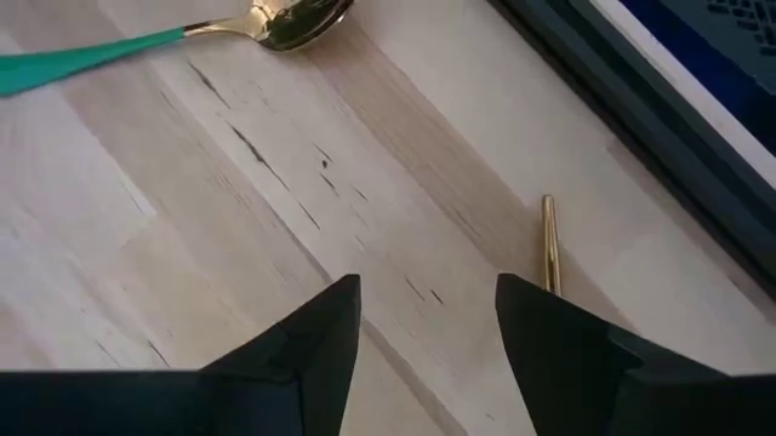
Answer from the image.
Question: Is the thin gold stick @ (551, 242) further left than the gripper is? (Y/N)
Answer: N

